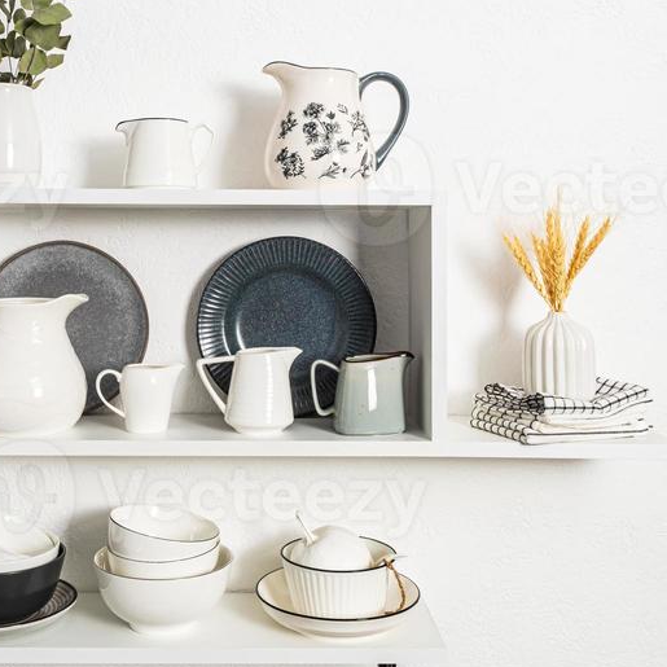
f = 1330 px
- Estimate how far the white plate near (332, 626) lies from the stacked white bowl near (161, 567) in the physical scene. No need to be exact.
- 24 centimetres.
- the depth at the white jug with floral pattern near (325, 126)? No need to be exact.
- 183 centimetres.
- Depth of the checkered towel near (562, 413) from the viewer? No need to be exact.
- 181 centimetres.
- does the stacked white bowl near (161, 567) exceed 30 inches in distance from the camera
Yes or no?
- Yes.
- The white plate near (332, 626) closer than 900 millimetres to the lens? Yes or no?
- No.
